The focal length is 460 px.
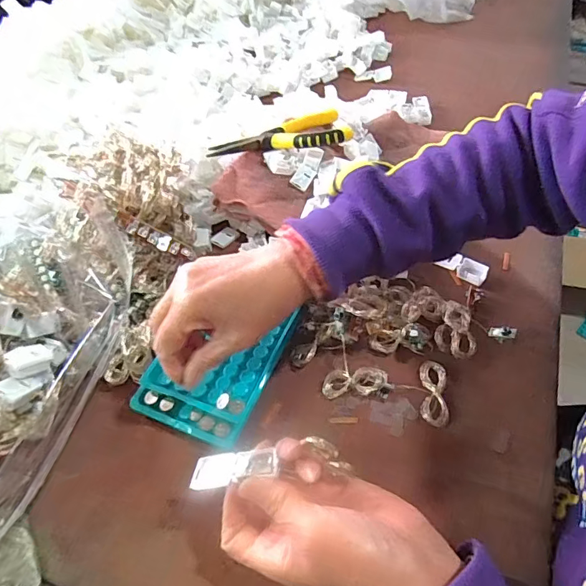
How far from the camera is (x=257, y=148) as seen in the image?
504 mm

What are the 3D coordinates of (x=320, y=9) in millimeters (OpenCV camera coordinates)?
(48, -490, 757)

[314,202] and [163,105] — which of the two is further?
[163,105]

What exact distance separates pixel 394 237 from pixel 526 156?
4.30 inches

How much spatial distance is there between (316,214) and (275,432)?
171 mm

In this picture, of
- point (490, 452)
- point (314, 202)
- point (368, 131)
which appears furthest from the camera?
point (368, 131)

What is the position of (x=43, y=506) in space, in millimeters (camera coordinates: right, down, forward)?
(-177, 153, 364)

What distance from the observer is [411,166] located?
32.0cm

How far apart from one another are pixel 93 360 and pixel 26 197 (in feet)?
0.785

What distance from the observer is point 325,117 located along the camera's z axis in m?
0.535

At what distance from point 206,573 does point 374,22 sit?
83.9 cm

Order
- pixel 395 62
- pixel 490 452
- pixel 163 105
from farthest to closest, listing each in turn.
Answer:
pixel 395 62 > pixel 163 105 > pixel 490 452

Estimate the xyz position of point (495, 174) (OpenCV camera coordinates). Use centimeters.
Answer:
(14.3, -8.3, 30.2)

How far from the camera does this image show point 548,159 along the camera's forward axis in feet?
0.941

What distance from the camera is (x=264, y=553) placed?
277 millimetres

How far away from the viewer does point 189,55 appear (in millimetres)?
716

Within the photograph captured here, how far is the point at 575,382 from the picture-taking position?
1112 mm

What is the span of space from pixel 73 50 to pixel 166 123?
21.7 centimetres

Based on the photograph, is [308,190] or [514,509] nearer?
[514,509]

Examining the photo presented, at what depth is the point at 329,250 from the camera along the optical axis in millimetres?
302

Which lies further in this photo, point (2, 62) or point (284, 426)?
point (2, 62)

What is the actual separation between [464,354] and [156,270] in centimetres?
29.5

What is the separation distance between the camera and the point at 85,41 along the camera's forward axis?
0.697 meters
